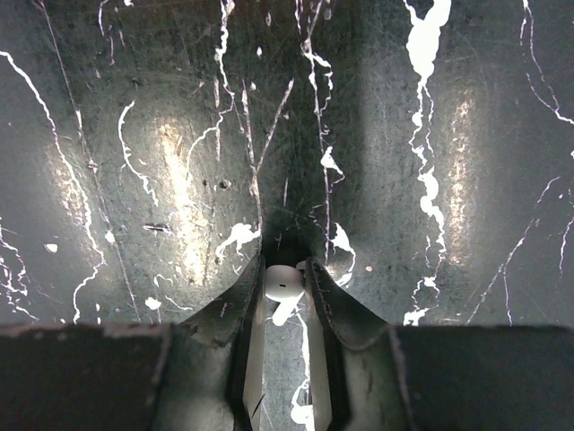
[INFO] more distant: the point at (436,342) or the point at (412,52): the point at (412,52)
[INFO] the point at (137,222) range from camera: 14.5 centimeters
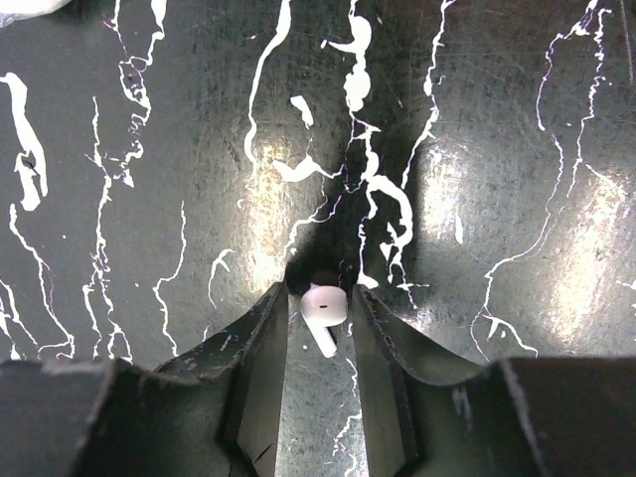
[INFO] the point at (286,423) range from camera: 17.7 centimeters
